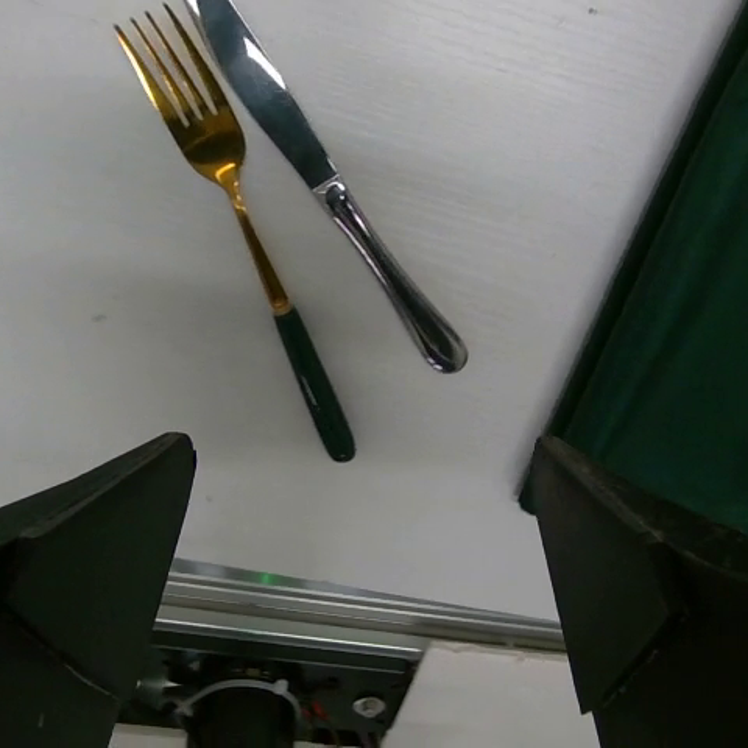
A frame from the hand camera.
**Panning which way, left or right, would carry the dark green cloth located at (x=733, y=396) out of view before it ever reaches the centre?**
left

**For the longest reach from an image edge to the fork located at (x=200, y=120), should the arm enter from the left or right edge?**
right

